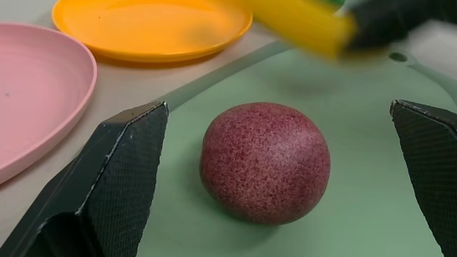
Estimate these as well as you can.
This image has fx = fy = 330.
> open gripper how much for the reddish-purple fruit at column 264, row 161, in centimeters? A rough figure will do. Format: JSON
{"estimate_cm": 6}
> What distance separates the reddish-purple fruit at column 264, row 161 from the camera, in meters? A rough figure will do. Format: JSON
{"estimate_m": 0.14}
